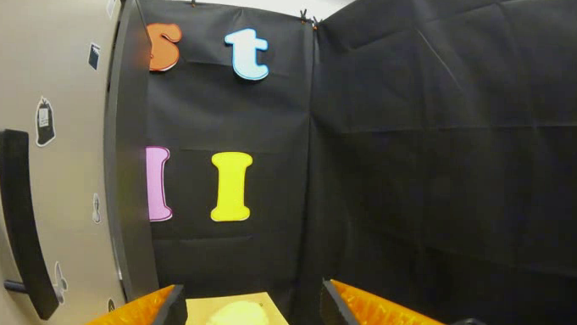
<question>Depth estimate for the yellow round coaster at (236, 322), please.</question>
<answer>545 mm</answer>
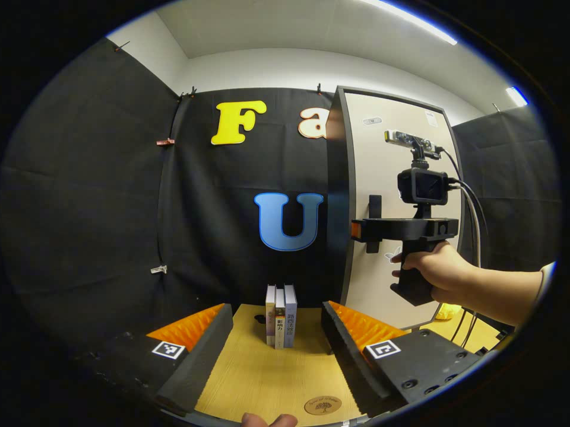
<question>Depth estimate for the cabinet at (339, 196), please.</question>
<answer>522 mm</answer>
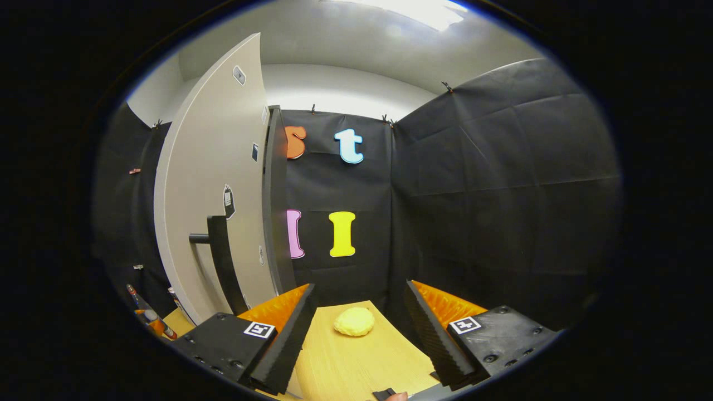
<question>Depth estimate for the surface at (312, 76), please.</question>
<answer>1012 mm</answer>
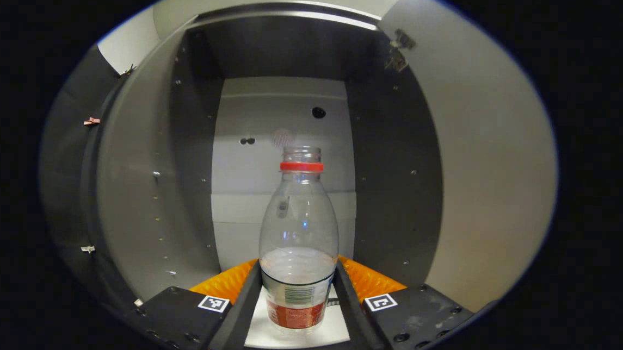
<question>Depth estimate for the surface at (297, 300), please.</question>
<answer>95 mm</answer>
